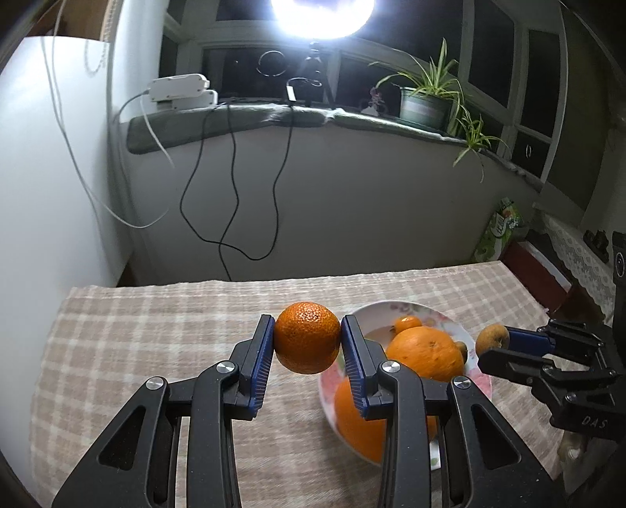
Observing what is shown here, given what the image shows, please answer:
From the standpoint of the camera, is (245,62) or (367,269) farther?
(245,62)

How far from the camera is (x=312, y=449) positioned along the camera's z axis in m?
0.150

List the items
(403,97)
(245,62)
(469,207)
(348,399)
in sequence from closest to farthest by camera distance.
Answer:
(348,399), (403,97), (469,207), (245,62)

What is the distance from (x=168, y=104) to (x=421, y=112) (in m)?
0.622

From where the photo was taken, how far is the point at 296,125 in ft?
1.387

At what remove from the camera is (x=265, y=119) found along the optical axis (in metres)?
0.400

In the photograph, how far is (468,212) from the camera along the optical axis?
2.262 feet

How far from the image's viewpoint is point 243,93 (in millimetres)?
991

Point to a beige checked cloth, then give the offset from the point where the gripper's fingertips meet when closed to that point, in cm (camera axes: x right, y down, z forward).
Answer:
[156,332], offset (-16.4, 4.4, 8.3)

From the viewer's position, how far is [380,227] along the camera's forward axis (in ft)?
2.099

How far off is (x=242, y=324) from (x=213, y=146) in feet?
1.137

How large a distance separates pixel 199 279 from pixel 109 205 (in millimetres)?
305

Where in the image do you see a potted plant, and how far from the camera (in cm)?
(424,104), 48.9 cm

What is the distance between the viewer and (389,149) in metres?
0.500

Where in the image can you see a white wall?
(47,195)

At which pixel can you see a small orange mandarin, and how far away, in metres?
(307, 335), 0.103 metres

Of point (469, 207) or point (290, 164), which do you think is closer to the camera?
point (290, 164)

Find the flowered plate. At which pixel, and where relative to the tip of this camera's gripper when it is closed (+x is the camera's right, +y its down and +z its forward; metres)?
[407,310], offset (0.108, 0.021, 0.115)

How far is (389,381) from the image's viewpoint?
7.2 centimetres

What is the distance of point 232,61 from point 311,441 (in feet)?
4.574

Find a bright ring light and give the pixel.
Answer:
(321,15)

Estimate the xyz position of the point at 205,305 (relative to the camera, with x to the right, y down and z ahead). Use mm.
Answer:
(-118, 52, 254)

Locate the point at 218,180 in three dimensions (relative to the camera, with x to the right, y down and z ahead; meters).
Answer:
(-0.181, -0.159, 0.442)
